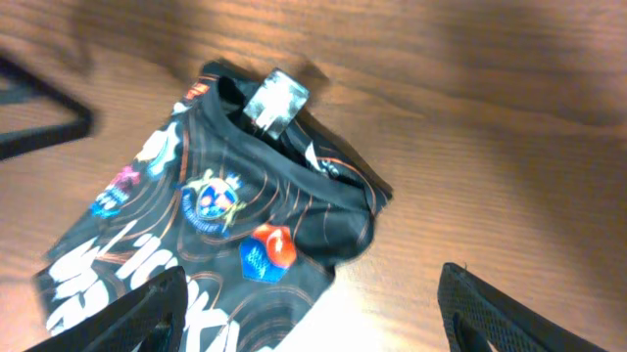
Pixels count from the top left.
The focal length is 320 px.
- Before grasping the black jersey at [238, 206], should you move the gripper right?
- No.
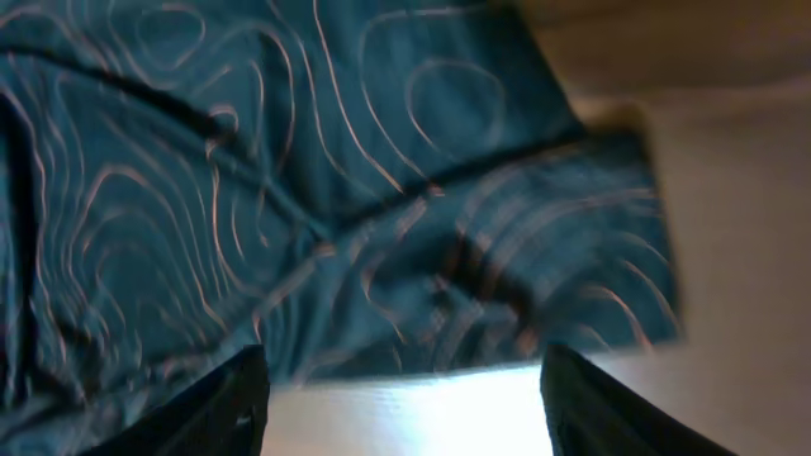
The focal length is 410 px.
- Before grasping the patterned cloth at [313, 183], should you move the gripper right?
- No.
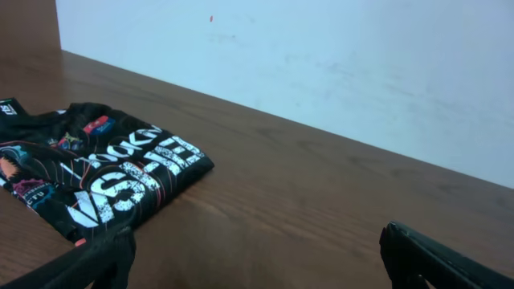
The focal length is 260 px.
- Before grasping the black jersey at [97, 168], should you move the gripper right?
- No.
